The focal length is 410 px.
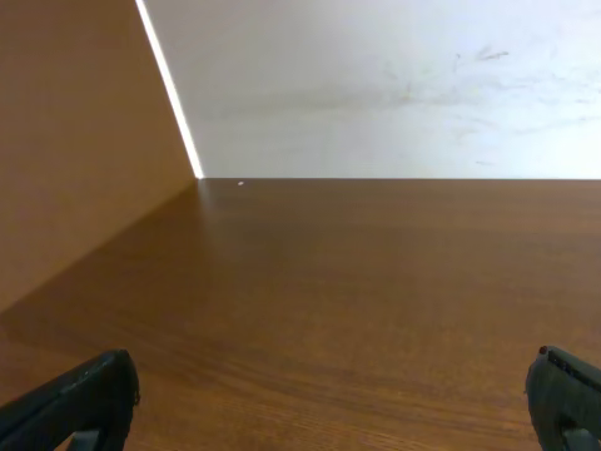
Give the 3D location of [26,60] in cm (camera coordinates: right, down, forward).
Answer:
(-33.0, -19.9, 52.3)

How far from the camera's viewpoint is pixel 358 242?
1.583ft

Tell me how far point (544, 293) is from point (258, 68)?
514mm

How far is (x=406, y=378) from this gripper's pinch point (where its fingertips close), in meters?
0.229

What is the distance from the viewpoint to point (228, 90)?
27.01 inches

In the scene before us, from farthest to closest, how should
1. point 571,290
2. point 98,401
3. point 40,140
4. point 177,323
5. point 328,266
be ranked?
point 40,140 > point 328,266 > point 177,323 > point 571,290 > point 98,401

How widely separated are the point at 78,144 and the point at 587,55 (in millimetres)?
664

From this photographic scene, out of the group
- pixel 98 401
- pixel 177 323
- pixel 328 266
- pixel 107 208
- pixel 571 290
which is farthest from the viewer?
pixel 107 208

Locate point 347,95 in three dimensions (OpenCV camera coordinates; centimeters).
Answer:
(7.1, -19.3, 60.4)

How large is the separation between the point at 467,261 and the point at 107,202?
0.510 m

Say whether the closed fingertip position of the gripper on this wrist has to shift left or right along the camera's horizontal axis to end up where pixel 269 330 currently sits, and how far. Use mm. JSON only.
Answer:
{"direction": "left", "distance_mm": 35}

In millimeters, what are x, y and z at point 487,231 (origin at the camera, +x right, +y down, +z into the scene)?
(217, 7, 452)

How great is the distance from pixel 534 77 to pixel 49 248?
0.654 metres

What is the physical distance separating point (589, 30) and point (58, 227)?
27.50 inches

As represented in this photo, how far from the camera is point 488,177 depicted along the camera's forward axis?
0.572m

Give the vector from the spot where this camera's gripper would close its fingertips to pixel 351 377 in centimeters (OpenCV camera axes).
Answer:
(3.1, 8.3, 21.5)

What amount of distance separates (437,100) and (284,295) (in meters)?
0.346

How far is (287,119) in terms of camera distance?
66.6 cm

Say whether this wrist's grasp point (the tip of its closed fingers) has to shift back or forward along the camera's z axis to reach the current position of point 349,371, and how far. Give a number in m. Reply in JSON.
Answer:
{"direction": "forward", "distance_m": 0.220}

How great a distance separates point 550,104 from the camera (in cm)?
49.4

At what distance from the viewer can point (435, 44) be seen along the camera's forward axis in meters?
0.519

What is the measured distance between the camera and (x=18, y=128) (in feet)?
1.687

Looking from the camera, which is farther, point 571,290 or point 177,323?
point 177,323

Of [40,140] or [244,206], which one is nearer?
[40,140]

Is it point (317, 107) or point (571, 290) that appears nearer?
point (571, 290)

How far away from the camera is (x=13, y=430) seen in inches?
2.55

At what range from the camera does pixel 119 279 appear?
0.511 m
